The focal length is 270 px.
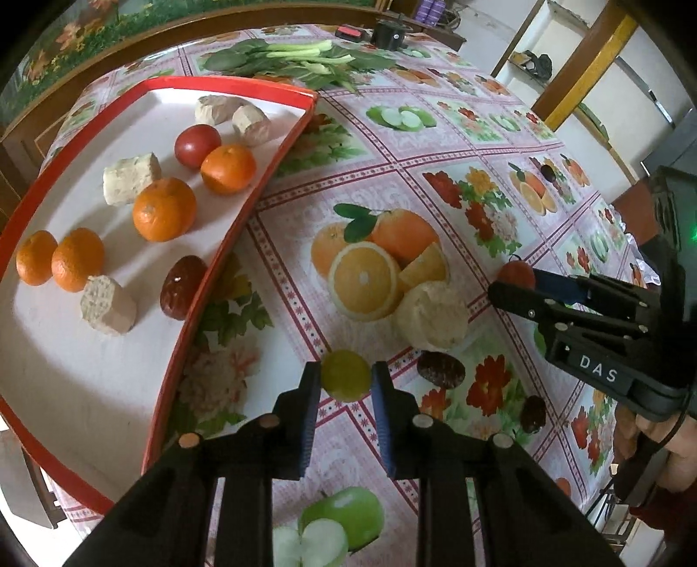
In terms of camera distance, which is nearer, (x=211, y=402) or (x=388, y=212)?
(x=211, y=402)

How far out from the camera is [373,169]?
0.602 feet

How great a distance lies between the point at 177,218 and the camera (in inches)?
4.27

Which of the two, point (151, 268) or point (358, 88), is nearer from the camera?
point (151, 268)

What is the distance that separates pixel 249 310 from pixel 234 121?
138 mm

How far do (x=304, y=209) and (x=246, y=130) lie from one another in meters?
0.07

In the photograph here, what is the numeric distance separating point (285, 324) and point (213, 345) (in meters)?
0.04

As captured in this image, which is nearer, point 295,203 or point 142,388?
point 142,388

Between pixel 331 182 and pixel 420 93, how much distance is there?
232mm

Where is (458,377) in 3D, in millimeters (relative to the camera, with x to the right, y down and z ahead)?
(59, 40, 125)

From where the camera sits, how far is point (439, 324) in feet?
0.40

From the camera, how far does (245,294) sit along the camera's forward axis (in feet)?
0.44

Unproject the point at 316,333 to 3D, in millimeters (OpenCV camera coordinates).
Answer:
(-15, 17, 135)

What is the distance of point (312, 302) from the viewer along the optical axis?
5.51 inches

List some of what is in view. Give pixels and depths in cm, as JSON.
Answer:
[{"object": "tray", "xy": [209, 283], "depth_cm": 10.1}, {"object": "dark date", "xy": [182, 287], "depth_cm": 10.3}, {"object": "green fruit", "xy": [345, 374], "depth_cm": 11.0}, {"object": "tablecloth", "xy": [436, 143], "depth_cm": 21.6}, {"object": "red fruit", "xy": [197, 145], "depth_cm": 12.5}]

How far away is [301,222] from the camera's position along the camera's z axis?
155 millimetres

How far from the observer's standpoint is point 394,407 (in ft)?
0.27

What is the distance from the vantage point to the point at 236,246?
14.0 centimetres
